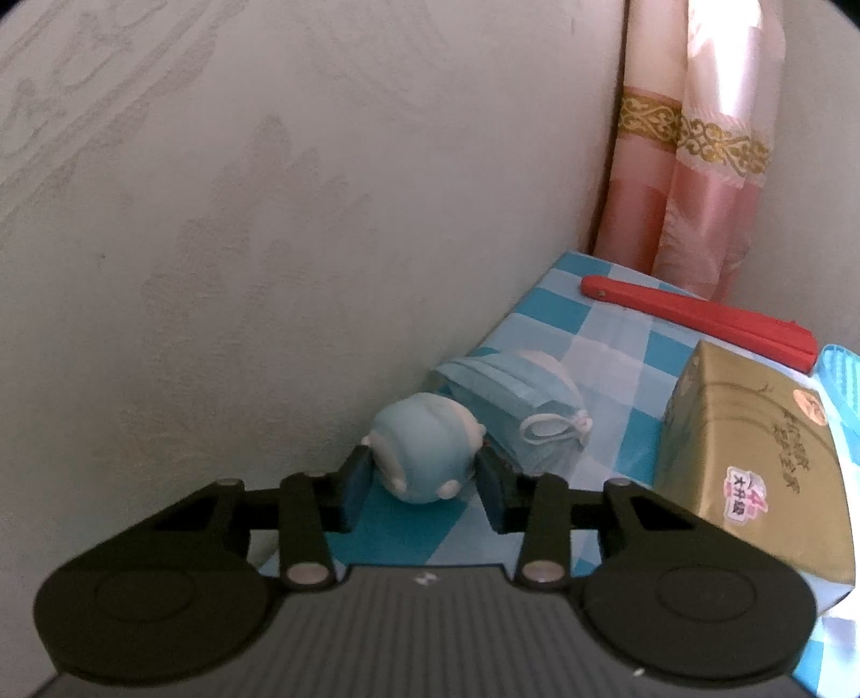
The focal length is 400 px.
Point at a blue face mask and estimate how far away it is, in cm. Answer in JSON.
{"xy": [524, 396], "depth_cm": 17.5}
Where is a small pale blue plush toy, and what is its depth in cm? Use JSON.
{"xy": [425, 440], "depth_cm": 15.0}
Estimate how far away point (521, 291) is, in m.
0.33
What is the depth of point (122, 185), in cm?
5.9
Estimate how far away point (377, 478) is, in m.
0.18
